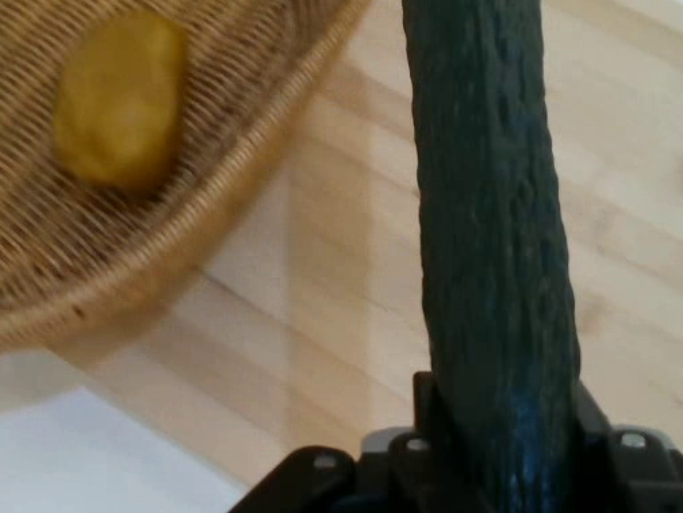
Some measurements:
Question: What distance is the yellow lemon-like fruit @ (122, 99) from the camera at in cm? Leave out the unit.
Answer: 36.1

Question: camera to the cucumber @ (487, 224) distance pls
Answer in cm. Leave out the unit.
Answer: 14.5

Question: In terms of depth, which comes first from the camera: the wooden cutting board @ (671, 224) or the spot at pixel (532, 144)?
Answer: spot at pixel (532, 144)

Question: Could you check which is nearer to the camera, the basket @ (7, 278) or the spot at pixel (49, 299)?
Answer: spot at pixel (49, 299)

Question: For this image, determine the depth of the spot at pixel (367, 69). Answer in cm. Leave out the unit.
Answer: 43.7

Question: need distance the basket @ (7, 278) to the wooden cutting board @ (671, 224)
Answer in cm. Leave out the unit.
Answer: 31.6

